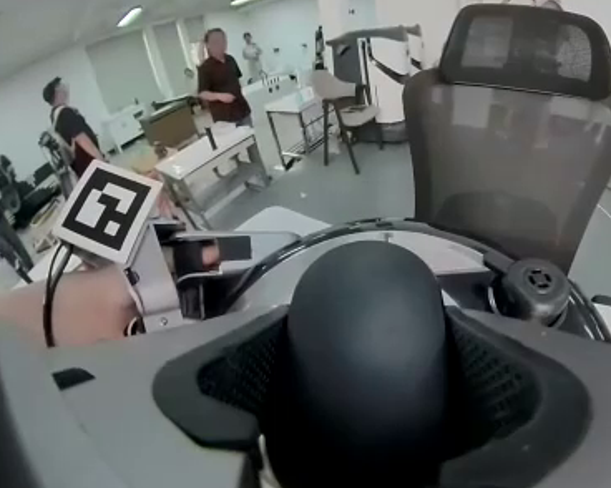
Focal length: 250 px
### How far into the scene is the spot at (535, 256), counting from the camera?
~18.1 in

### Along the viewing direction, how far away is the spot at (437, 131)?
~18.4 in

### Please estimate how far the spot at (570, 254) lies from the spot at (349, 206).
~61.3 in

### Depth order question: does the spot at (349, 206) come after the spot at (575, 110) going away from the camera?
yes

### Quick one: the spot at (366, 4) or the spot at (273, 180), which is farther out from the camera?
the spot at (366, 4)

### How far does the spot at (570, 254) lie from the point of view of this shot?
~15.9 in

